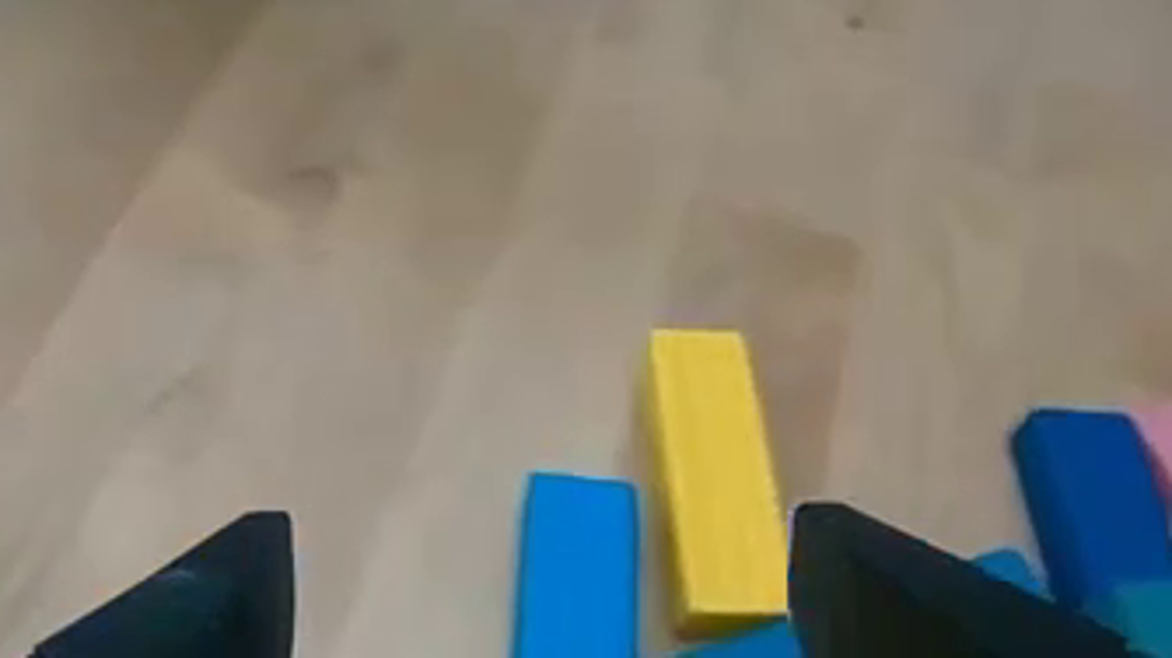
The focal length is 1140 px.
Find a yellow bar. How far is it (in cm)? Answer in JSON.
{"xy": [708, 421], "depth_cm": 26.0}
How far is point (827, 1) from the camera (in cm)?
36.7
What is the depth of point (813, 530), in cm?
10.3
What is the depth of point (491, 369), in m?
0.281
